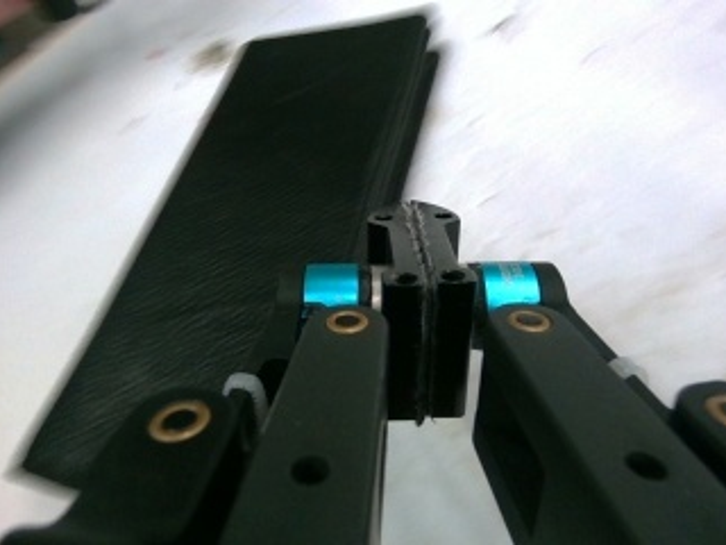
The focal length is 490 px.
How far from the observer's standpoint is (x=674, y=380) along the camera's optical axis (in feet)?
0.359

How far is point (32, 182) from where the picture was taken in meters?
0.271

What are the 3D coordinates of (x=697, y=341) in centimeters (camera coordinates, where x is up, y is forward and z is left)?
(-1.6, 11.2, -7.7)

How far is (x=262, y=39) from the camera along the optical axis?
10.19 inches

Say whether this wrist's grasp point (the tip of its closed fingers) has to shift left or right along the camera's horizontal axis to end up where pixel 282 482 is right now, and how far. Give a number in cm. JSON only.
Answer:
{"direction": "left", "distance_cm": 1.8}

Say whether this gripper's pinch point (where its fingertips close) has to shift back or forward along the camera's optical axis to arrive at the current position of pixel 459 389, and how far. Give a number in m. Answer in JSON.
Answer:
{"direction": "back", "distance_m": 0.021}

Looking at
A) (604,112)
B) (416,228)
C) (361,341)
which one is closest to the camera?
(361,341)

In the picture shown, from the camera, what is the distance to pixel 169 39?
302 millimetres

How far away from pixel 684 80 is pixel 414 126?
0.087m

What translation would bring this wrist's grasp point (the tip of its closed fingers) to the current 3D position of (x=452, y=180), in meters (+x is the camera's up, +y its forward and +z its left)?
(0.037, 0.051, -0.019)

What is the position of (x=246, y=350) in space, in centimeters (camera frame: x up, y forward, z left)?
(-2.4, 15.5, 3.6)

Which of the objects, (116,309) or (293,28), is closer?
(116,309)

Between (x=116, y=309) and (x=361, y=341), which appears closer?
(x=361, y=341)

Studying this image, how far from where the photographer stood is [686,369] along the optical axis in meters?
0.110

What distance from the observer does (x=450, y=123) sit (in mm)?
177

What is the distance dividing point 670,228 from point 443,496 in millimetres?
90

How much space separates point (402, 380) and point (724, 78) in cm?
13.9

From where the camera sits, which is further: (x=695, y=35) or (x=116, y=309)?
(x=116, y=309)

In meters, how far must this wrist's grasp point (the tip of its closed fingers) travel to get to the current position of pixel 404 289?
0.028

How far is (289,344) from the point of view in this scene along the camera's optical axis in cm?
8.1

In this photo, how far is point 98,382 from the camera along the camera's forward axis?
0.173 m

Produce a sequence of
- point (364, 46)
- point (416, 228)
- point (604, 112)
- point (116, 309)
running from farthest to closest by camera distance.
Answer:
point (364, 46) → point (116, 309) → point (604, 112) → point (416, 228)

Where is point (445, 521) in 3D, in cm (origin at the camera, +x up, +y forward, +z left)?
(-5.7, 11.2, -1.9)

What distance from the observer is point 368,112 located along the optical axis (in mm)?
196

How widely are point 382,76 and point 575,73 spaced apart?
0.076 meters

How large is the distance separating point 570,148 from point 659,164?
2.5cm

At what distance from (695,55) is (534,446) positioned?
0.155 meters
